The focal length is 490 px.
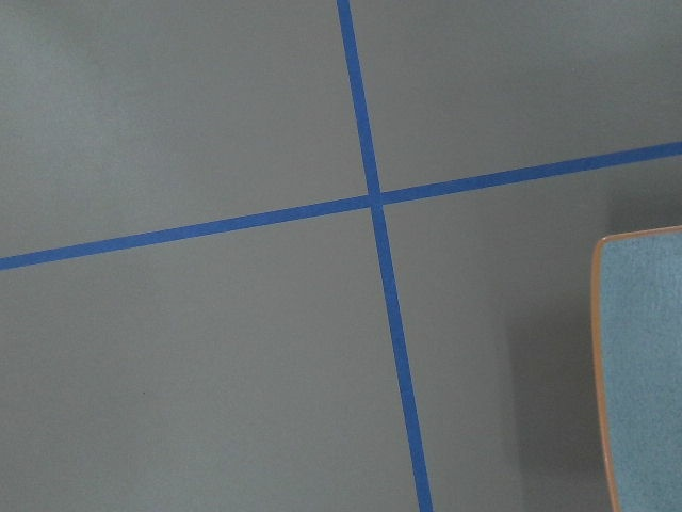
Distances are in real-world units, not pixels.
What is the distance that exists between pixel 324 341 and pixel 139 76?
27.3 cm

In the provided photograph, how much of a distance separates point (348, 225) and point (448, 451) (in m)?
0.190

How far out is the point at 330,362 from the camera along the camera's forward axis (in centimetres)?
39.0

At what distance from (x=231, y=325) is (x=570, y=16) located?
1.198 ft

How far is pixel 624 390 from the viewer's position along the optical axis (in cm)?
31.4

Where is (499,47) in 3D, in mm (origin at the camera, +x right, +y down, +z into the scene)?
(126, -168, 394)

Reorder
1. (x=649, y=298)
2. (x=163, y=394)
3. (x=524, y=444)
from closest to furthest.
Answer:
(x=649, y=298) → (x=524, y=444) → (x=163, y=394)

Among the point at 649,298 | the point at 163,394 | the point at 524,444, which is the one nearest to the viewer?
the point at 649,298

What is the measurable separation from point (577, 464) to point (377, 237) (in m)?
0.226

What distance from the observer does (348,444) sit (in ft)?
1.262

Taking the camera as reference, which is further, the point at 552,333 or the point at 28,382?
the point at 28,382

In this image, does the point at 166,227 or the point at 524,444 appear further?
the point at 166,227

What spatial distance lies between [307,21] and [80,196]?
24.0 centimetres

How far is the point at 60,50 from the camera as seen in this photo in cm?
42.8

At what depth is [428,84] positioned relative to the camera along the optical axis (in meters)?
0.397

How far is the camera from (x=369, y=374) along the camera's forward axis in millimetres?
387

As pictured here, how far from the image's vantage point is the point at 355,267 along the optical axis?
0.393 metres

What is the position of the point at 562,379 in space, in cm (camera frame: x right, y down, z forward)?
(16.7, 9.1, 37.3)

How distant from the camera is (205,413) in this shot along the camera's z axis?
0.396 meters

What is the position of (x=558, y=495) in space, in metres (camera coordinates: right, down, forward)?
(0.163, 0.177, 0.368)

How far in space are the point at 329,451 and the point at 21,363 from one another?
26.8 cm

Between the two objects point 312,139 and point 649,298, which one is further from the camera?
point 312,139

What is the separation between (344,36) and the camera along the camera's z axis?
0.406 meters
